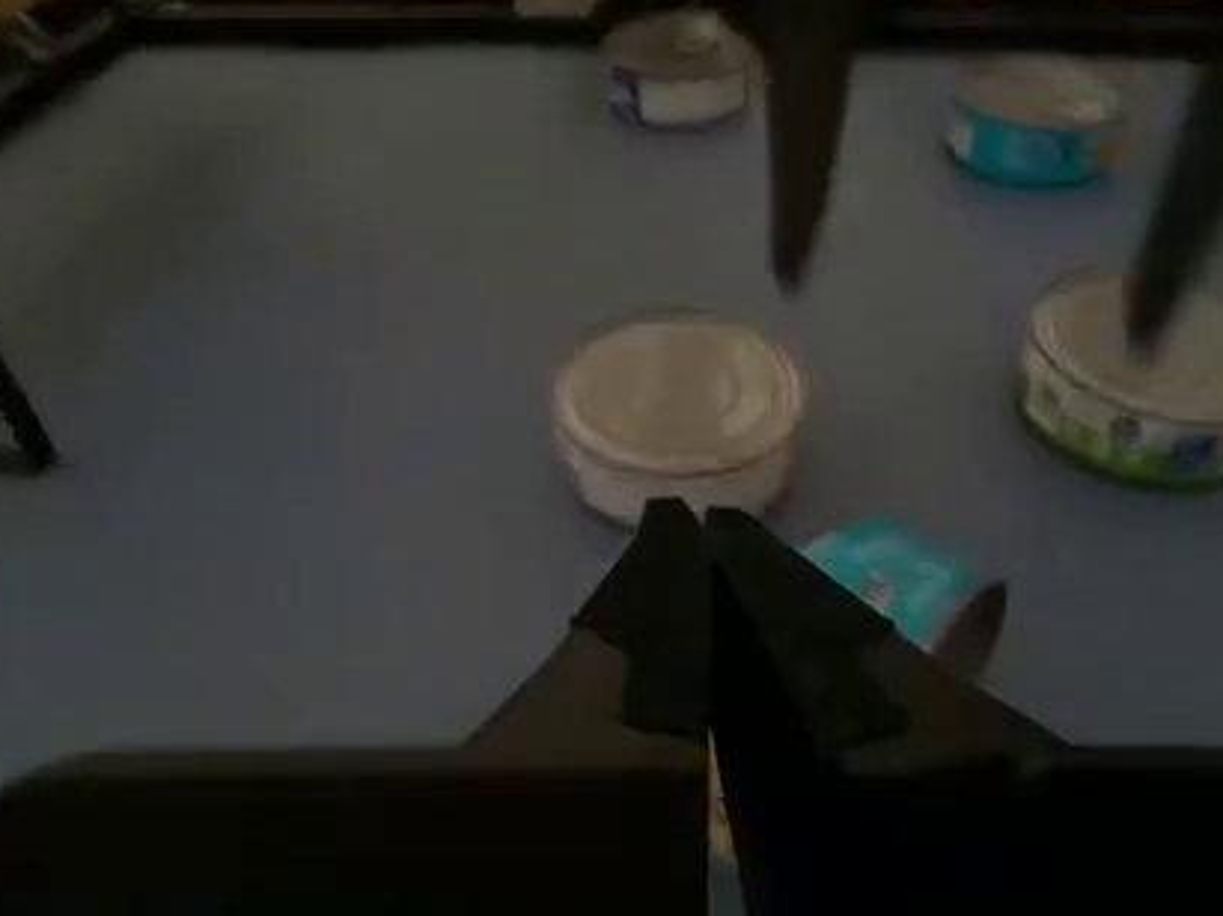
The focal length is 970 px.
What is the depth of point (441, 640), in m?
0.286
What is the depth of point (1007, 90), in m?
0.476
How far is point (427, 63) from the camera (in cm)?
61.6
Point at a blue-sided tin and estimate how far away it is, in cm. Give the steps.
Position in the image: (1034, 108)
Endpoints: (953, 121), (1120, 121)
Size in pixels = 1120 − 953 = 167 px
Physical size ≈ 7.6 cm
Distance = focal length × physical size ÷ size in pixels = 970 × 7.6 ÷ 167 = 44.1 cm
